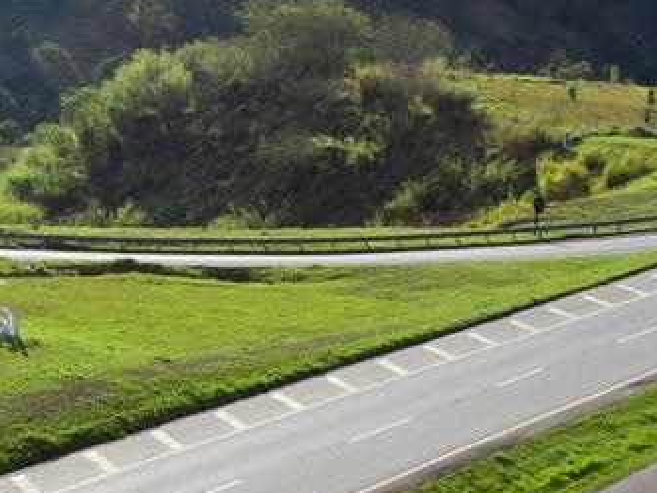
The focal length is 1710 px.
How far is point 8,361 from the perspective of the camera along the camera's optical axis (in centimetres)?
5123

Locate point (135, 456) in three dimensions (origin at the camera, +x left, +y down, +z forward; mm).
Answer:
(5030, 5471, 44577)

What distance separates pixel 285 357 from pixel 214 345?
2.85 m

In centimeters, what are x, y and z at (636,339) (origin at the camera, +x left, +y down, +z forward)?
(-1034, 313, 5741)

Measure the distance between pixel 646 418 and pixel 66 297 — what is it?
25.6 m

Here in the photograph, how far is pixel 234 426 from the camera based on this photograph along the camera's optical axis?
47.2 meters

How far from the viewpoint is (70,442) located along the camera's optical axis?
147ft

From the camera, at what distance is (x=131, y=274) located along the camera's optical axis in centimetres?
7127

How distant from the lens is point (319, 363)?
5332 centimetres

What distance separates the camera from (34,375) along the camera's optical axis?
49507 millimetres

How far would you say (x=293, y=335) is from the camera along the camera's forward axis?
57.5m

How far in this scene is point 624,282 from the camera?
67.6m

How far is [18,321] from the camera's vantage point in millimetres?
56396

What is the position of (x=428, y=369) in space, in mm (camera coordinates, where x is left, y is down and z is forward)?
(-3142, 3863, 53778)
